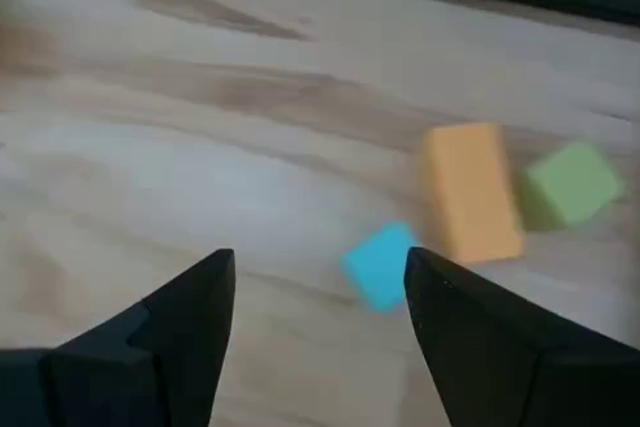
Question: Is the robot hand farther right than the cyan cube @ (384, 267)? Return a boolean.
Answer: false

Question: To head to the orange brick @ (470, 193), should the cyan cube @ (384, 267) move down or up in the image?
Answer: up

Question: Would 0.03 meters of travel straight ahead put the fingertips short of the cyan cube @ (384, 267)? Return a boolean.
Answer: true

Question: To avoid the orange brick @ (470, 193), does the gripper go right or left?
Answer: left

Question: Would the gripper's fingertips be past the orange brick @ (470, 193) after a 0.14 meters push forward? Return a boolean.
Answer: true

